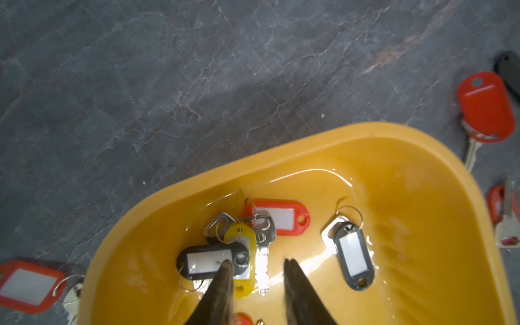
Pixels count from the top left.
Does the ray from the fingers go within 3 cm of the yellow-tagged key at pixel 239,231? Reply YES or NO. YES
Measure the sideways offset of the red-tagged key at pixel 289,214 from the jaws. right by 2.2 cm
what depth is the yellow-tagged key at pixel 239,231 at 12.1 cm
